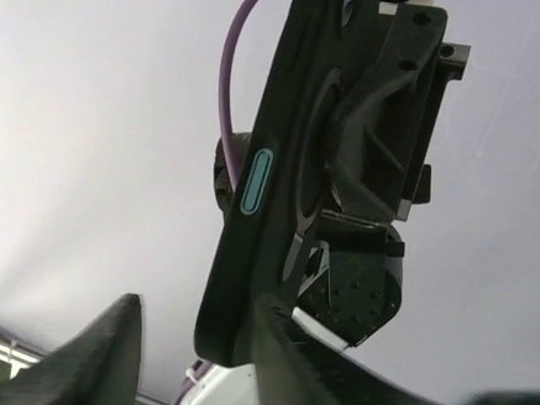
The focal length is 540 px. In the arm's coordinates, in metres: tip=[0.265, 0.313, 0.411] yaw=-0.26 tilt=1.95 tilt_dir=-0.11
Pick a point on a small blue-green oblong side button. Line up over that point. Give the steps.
Small blue-green oblong side button: pixel (265, 156)
Where the gripper would land: (212, 310)
Gap right in the image ~ 0.039 m
Gap up in the image ~ -0.023 m (measured in the arm's xy plane; from this camera angle, the point appears above the landing spot)
Image right, in the arm's axes = (cos(yaw), sin(yaw)) = (cos(-0.26), sin(-0.26)) = (0.966, -0.257)
Image up, in the arm's axes = (-sin(yaw), cos(yaw)) = (0.257, 0.966)
Move = gap right * image right + gap up * image up = 0.039 * (0.966, -0.257) + (-0.023) * (0.257, 0.966) = (0.032, -0.032) m
Goal = tip + move = (0.265, 0.313) + (0.032, -0.032) = (0.297, 0.281) m
Length of the move = sqrt(0.032**2 + (-0.032)**2) = 0.045 m
Lined up before the move (within 0.02 m)? 0.045 >= 0.02, so no
